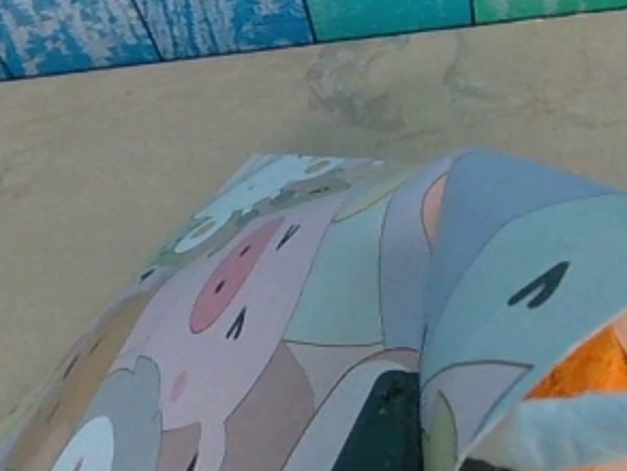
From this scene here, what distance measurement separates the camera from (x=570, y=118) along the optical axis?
411 mm

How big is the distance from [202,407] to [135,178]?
320mm

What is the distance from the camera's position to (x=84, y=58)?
517mm

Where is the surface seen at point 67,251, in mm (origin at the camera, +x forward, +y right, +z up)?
(437, -121, -7)

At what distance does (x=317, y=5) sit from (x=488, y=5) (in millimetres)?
99

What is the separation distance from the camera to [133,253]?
16.85 inches

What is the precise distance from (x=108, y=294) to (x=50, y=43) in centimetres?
17.7

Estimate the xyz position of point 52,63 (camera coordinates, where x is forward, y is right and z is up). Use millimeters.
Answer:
(522, -158, 106)

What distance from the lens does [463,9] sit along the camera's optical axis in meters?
0.468

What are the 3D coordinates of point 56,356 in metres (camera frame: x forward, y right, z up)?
(0.410, -0.116, -0.054)

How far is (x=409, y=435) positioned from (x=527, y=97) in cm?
37.1

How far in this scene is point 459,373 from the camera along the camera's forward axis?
8.5 centimetres

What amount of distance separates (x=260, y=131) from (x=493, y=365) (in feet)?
1.235

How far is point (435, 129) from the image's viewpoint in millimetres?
426

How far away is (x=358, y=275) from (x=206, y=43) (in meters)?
0.396

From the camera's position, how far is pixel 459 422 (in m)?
0.080

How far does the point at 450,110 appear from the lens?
1.409 ft

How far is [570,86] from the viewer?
0.421m
